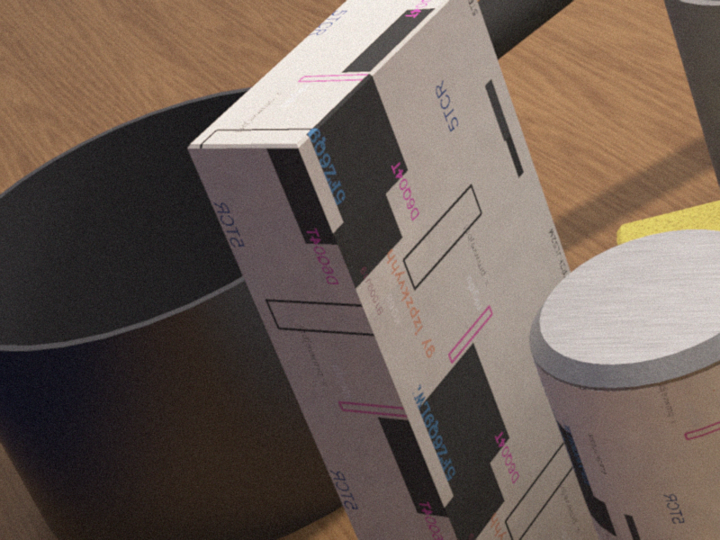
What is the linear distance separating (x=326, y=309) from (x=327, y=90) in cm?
5.7

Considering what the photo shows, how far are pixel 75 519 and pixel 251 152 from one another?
0.779 ft

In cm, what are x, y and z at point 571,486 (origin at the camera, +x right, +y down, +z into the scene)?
(6.3, 6.4, 60.7)

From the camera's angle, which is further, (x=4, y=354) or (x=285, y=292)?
(x=4, y=354)

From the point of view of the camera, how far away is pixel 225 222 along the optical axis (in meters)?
0.535

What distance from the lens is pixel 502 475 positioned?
0.578 meters

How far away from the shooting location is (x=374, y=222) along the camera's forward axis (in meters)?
0.528

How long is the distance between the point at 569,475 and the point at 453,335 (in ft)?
0.245

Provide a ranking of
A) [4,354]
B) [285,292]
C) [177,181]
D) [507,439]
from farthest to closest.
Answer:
[177,181]
[4,354]
[507,439]
[285,292]

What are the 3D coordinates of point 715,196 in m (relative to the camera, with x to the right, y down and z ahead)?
(0.137, -0.028, 0.785)

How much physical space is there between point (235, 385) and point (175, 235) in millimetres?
165

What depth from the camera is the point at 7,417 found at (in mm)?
691

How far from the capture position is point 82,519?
0.704 meters

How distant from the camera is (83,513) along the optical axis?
0.701 m

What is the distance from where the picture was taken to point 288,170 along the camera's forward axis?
0.510 meters

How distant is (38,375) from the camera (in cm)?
66.3

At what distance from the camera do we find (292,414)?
0.673 meters

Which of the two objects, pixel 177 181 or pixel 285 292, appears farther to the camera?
pixel 177 181

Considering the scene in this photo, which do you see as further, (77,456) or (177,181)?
(177,181)

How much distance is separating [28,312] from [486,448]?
0.270m

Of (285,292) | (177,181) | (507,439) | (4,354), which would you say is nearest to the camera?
(285,292)

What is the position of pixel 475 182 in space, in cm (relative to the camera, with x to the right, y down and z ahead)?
(3.2, -2.4, 56.3)

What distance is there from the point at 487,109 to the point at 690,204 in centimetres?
24.0
